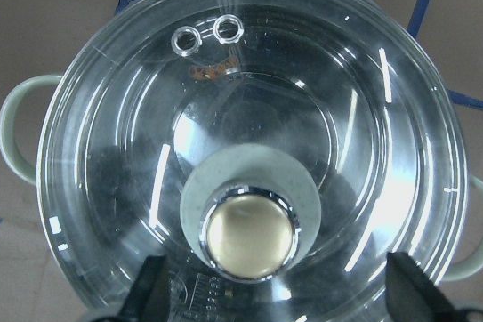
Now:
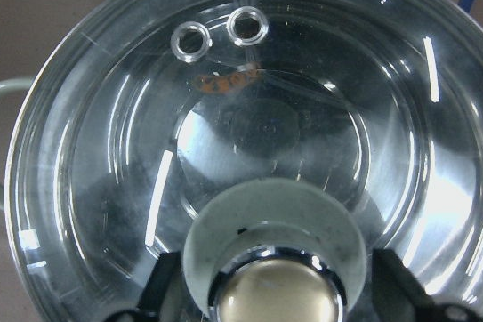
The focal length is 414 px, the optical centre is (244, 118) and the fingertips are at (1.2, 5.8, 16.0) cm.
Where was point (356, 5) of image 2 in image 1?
[314, 16]
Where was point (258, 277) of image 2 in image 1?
[235, 208]
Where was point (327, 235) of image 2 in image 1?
[290, 186]
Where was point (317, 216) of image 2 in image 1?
[282, 172]
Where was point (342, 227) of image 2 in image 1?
[301, 180]
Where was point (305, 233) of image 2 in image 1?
[272, 182]
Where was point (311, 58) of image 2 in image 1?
[286, 62]
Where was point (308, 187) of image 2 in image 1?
[275, 150]
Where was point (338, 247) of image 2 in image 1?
[298, 196]
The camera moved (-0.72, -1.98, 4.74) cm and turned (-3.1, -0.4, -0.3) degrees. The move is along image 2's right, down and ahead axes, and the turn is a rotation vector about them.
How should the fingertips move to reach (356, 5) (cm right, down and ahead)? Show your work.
Same point in image 1: (314, 16)
Lens distortion: small
With the camera's turn undone = (314, 16) rotated by (3.1, 0.4, 0.3) degrees = (319, -8)
Disparity in x = 319 - 356 = -37 px
Pixels from centre = 319 - 244 = 75 px
Depth = (focal length * move right - pixels from centre * move ahead) / disparity = (414 * (-0.72) - 75 * 4.74) / (-37) = (-298.08 - 355.5) / (-37) = -653.58 / (-37) = 17.7 cm
Right of the camera = (x - centre x) * depth / focal length = (356 - 244) * 17.7 / 414 = 4.8 cm
Down from the camera = (y - centre y) * depth / focal length = (5 - 118) * 17.7 / 414 = -4.8 cm
Offset = (right, down, depth) - fingertips = (4.8, -4.8, 17.7) - (1.2, 5.8, 16.0) = (3.6, -10.6, 1.7) cm
Would closing now pinch that exact spot? no
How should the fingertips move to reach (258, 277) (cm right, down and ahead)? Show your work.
Same point in image 1: (235, 208)
Lens distortion: small
With the camera's turn undone = (235, 208) rotated by (3.1, 0.4, 0.3) degrees = (238, 185)
Disparity in y = 185 - 277 = -92 px
Pixels from centre = 185 - 118 = 67 px
Depth = (focal length * move down - pixels from centre * move ahead) / disparity = (414 * (-1.98) - 67 * 4.74) / (-92) = (-819.72 - 317.58) / (-92) = -1137.3 / (-92) = 12.4 cm
Right of the camera = (x - centre x) * depth / focal length = (258 - 244) * 12.4 / 414 = 0.4 cm
Down from the camera = (y - centre y) * depth / focal length = (277 - 118) * 12.4 / 414 = 4.8 cm
Offset = (right, down, depth) - fingertips = (0.4, 4.8, 12.4) - (1.2, 5.8, 16.0) = (-0.8, -1.0, -3.6) cm
Would closing now pinch that exact spot? maybe
